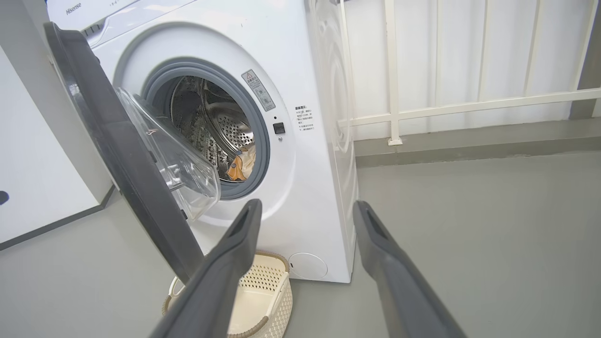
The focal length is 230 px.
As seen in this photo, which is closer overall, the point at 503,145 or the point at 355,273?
the point at 355,273

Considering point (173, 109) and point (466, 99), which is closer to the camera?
point (173, 109)

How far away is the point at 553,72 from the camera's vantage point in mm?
893

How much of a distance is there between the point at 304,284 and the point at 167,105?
1.892 ft

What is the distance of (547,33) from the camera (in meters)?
0.849

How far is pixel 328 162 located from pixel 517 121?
1.197 metres

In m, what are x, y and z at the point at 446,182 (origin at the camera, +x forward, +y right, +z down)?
(0.940, 0.605, 0.062)

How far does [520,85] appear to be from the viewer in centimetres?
95.3

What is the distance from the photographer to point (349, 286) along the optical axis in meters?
0.590

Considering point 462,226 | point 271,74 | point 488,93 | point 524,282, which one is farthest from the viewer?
point 488,93

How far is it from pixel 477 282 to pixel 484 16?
100.7cm

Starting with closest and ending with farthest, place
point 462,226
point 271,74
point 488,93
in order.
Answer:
point 271,74 → point 462,226 → point 488,93

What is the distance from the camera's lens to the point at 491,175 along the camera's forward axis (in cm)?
92.2

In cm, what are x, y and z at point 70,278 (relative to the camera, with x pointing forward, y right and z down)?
(86.0, -91.0, 44.0)

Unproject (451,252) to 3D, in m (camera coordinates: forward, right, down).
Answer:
(0.621, 0.418, 0.234)

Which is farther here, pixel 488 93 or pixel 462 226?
pixel 488 93

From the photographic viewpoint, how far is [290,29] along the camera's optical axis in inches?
13.91

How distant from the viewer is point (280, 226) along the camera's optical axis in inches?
21.52

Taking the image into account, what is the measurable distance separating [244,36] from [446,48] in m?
0.988

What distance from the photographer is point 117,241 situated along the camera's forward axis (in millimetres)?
1058

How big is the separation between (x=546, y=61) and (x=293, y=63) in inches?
46.41

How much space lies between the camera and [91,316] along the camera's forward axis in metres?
0.673

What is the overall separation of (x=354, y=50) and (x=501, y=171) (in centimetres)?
81.0
